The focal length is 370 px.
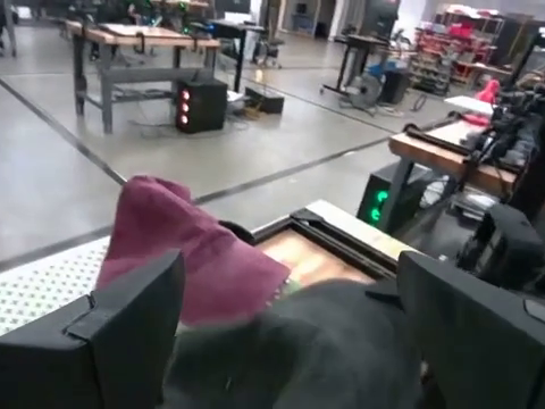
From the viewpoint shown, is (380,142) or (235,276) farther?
(380,142)

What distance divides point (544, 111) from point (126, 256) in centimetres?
53.2

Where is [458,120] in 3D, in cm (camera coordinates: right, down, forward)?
(109.1, -49.2, 220.6)

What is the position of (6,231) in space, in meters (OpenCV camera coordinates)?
(-1.491, 0.149, 1.975)

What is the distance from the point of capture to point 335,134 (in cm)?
461.3

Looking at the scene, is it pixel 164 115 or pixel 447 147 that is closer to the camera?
pixel 447 147

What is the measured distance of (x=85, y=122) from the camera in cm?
353.9

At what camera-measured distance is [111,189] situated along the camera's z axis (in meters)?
2.584

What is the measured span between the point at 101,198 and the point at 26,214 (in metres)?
0.457

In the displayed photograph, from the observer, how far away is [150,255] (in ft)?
1.335

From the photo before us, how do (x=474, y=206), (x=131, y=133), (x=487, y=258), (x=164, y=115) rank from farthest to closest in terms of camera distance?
(x=164, y=115), (x=131, y=133), (x=474, y=206), (x=487, y=258)

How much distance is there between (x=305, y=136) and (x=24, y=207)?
9.870 feet

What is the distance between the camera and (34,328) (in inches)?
2.34

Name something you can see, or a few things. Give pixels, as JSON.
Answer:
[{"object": "grey cloth", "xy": [323, 340]}]

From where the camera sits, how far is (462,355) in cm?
7.8

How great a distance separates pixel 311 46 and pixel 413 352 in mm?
7043

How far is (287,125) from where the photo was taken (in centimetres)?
462.8

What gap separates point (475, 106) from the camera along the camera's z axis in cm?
203.2
